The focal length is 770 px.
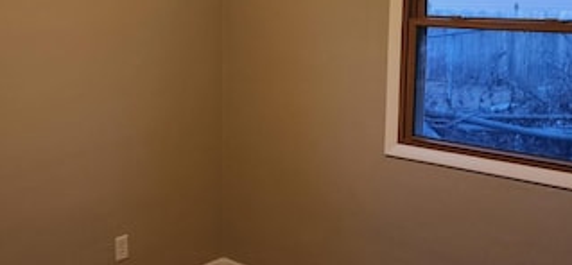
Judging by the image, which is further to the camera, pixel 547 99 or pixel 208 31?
pixel 208 31

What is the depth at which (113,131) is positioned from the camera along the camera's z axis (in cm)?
341

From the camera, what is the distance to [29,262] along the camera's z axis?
10.4 feet

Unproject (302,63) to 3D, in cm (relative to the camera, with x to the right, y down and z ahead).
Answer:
(7, -32, 359)

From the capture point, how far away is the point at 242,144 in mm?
3918

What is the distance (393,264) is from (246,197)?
865mm

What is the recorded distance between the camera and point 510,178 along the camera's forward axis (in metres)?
3.05

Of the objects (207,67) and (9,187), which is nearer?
(9,187)

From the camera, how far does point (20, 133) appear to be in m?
3.03

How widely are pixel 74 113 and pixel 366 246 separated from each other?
4.64 feet

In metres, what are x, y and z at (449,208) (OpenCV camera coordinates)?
(0.65, 0.31, 3.25)

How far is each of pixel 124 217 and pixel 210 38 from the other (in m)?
0.98

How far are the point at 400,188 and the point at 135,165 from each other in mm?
1195

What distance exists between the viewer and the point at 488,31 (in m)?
3.06

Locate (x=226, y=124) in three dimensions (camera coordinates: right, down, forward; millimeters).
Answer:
(-305, -41, 3962)

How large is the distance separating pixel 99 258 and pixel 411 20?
171 centimetres

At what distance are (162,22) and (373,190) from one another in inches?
48.2

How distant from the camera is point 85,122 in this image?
3282 millimetres

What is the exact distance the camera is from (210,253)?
4.05m

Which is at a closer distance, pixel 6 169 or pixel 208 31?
pixel 6 169

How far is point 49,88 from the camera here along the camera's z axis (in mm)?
3112
